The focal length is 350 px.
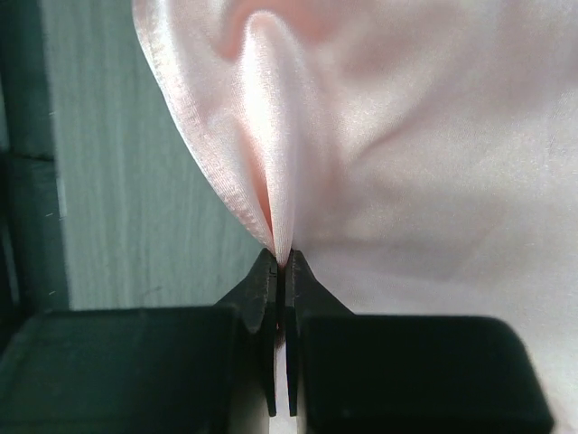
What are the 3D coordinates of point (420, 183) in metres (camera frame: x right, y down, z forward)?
(0.049, -0.013, 0.132)

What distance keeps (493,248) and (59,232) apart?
19.3cm

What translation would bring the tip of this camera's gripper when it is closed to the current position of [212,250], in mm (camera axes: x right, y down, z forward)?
(-31, -3, 6)

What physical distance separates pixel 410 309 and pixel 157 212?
11.7cm

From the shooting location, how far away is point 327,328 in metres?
0.034

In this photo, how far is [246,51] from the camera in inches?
4.71

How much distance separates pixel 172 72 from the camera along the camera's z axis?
0.400 feet

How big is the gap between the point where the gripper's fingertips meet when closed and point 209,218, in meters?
0.036

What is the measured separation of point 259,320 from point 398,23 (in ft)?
0.342

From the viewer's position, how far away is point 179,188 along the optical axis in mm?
149

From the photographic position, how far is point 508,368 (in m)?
0.032

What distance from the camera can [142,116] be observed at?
0.141 m

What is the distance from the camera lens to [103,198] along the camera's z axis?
15.4 cm

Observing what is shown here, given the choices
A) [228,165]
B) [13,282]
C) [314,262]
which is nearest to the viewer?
[228,165]

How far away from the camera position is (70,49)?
0.136 metres

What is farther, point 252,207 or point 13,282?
point 13,282

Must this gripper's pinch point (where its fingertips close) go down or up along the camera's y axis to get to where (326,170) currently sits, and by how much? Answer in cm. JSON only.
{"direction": "up", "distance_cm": 3.5}

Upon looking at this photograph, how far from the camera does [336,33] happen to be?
11.9cm

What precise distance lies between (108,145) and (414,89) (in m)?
0.122

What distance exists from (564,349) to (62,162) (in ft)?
0.755

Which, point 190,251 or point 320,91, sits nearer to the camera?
point 320,91

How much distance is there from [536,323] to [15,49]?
0.242 metres

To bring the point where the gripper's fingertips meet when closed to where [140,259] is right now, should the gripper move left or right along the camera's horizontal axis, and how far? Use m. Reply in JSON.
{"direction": "left", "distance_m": 0.066}

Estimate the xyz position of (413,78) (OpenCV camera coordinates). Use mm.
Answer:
(42, -48, 122)

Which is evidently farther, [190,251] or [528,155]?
[190,251]

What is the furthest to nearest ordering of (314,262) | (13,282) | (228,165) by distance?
(13,282) > (314,262) > (228,165)

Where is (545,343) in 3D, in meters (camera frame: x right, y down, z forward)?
(0.110, 0.055, 0.151)
